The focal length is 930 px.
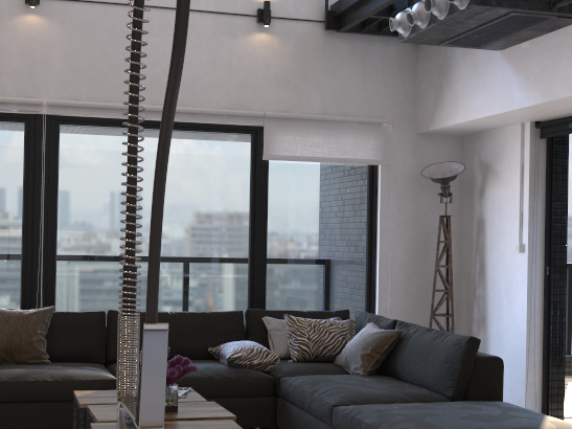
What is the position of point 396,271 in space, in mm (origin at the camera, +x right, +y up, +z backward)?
(865, -447, -7310)

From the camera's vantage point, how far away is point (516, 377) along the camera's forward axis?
261 inches

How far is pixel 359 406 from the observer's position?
15.4ft

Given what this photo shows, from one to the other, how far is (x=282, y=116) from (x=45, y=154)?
1779mm

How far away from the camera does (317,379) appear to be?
5.44 meters

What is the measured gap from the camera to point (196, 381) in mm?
5574

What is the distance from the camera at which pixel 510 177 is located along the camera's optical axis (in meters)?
6.77

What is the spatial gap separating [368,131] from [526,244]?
1513mm

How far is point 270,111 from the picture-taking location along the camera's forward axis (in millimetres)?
7026

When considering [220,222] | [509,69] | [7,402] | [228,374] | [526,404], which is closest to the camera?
[7,402]

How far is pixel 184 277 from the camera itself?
6.88 meters

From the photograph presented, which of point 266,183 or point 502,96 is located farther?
point 266,183

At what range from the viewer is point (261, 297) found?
703 cm

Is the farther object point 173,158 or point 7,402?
point 173,158

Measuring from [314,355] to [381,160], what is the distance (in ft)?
6.08

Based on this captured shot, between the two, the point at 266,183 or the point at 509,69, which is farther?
the point at 266,183

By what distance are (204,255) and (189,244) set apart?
5.6 inches

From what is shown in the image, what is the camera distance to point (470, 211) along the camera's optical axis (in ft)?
24.0

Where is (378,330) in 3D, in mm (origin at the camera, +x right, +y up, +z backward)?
(578, -728, -5865)

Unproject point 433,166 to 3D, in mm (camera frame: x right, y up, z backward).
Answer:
(1135, 366, -7238)

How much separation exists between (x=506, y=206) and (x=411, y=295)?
106cm

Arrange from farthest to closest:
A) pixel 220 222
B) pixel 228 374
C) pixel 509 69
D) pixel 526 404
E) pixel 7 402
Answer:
pixel 220 222, pixel 526 404, pixel 509 69, pixel 228 374, pixel 7 402

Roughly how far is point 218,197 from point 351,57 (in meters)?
1.51
